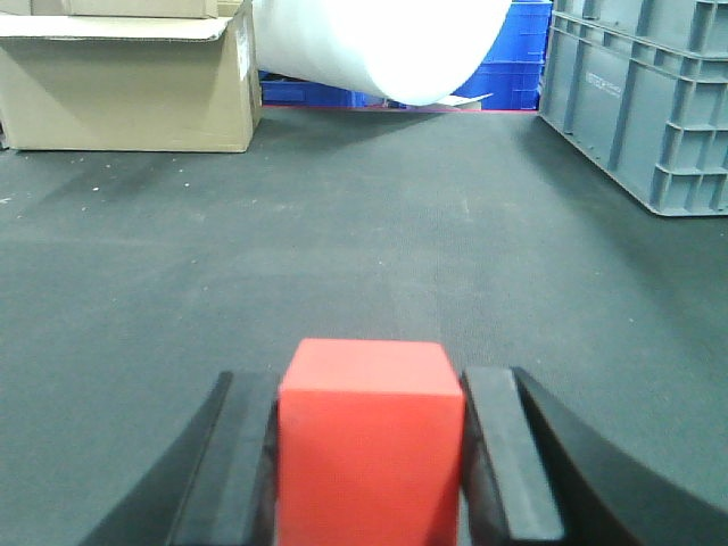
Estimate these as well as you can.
Need to know the nearer one: the magnetic block seen at (x=370, y=444) or the grey plastic crate seen at (x=637, y=102). -> the magnetic block
Which of the dark mat seen at (x=375, y=250) and the surface at (x=167, y=339) is at the front, depth-wise? -> the surface at (x=167, y=339)
Is the surface at (x=526, y=334) or the surface at (x=350, y=266) the nearer one? -> the surface at (x=526, y=334)
how far away is the surface at (x=129, y=69) from the camera in this shot
I need it in centimetres. -> 103.0 cm
How far away from the viewer does the surface at (x=258, y=339) sit? I need it in centimetres. -> 59.0 cm
